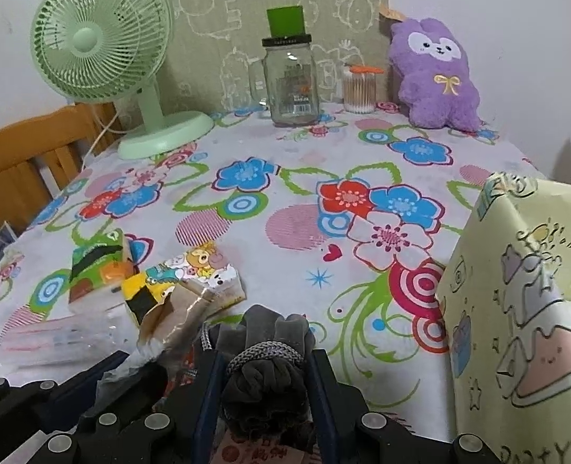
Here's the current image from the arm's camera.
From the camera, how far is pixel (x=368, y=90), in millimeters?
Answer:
482 mm.
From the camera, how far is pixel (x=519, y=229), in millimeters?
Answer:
93 mm.
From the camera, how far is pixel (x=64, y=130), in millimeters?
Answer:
573 mm.
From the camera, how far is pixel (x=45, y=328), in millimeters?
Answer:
176 mm.
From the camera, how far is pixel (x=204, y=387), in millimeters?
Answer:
87 mm.
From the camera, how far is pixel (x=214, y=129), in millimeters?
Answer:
509 mm.
